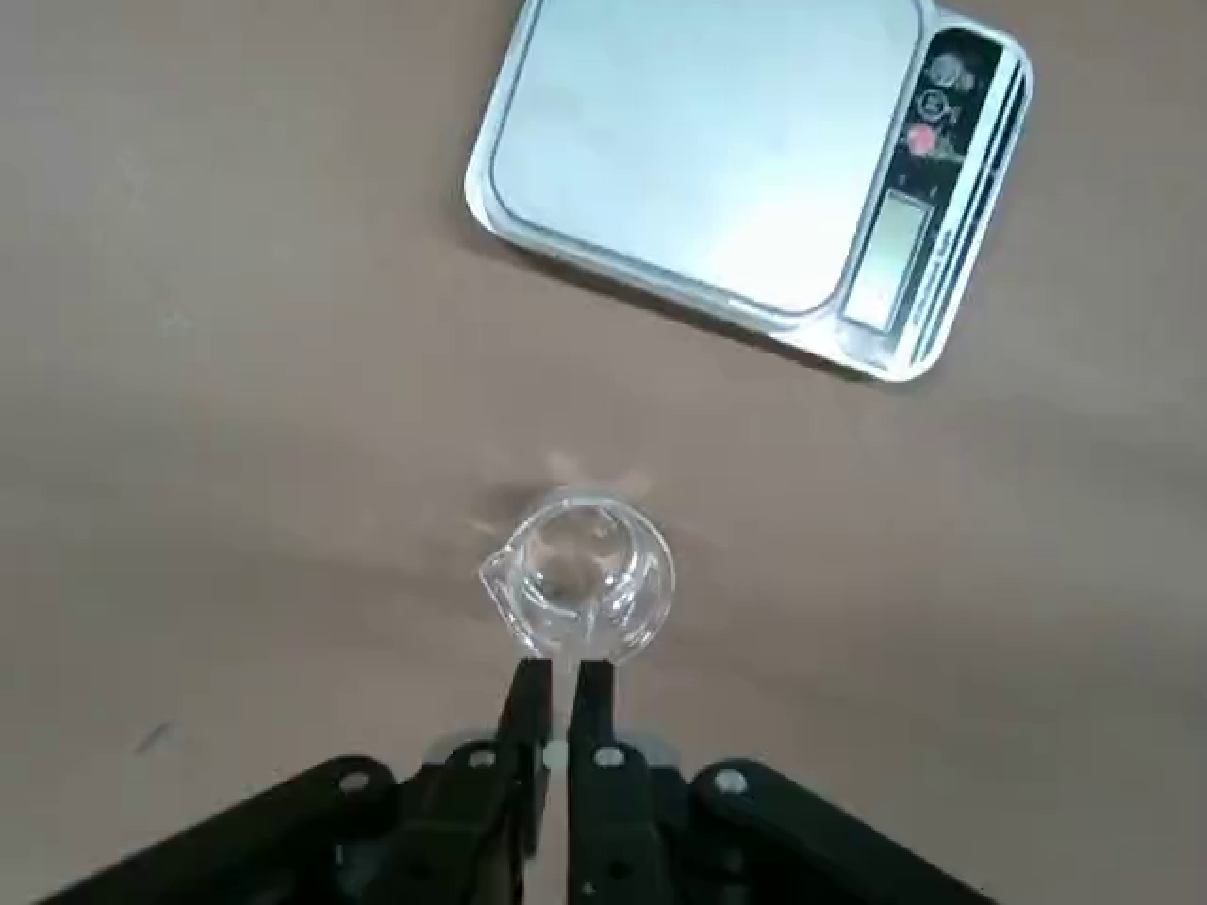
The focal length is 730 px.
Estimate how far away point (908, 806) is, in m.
0.334
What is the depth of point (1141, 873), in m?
0.347
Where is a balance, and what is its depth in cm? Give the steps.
Position in the image: (777, 164)
Opposite edges: (508, 49), (987, 219)
Span in pixels = √((987 - 508)² + (219 - 49)²) = 508 px
Physical span ≈ 20.0 cm
Depth = focal length · physical span / span in pixels = 730 · 20.0 / 508 = 28.7 cm
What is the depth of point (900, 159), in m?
0.292
